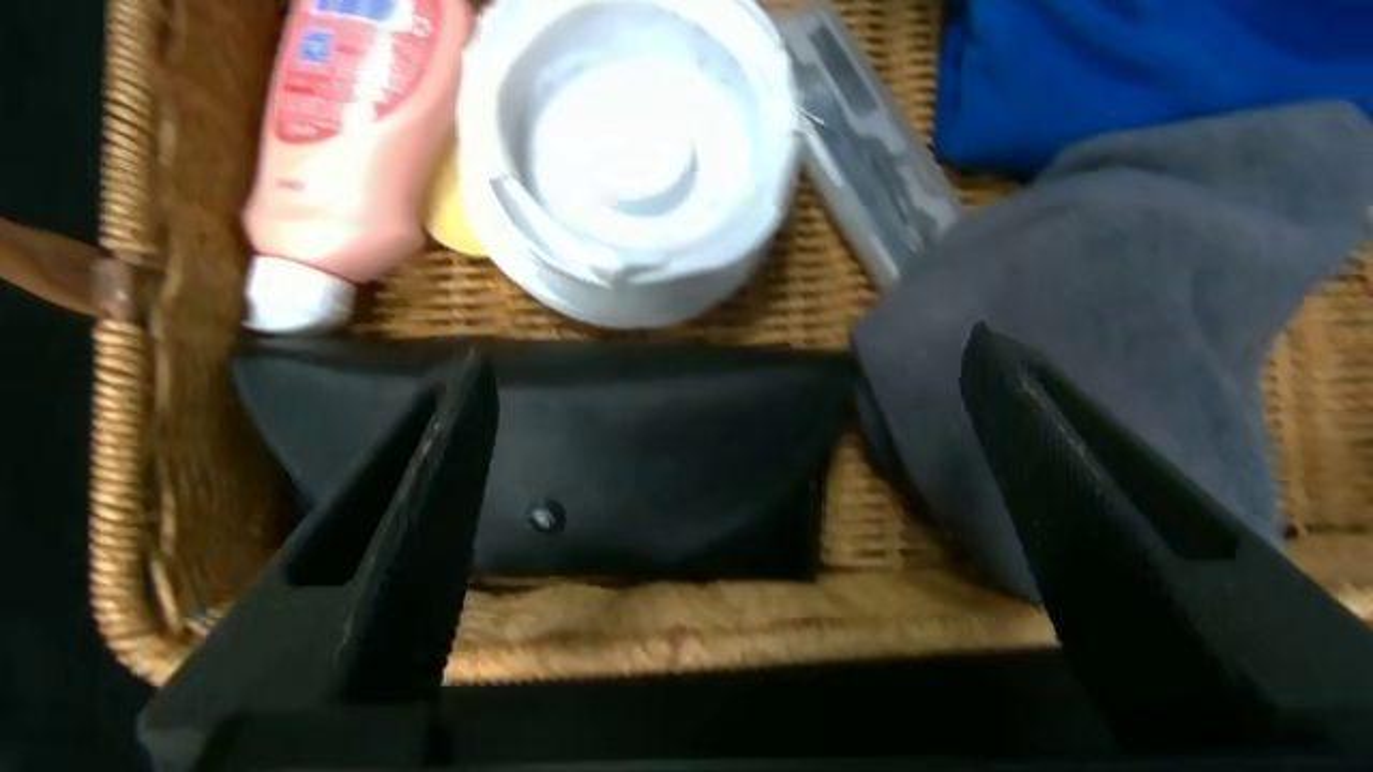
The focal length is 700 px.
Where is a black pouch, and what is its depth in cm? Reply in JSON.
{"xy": [666, 440], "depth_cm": 19.2}
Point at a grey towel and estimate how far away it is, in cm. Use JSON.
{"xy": [1142, 266], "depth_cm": 16.9}
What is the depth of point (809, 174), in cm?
23.1
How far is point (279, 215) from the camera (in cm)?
19.9
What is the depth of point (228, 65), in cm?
20.0
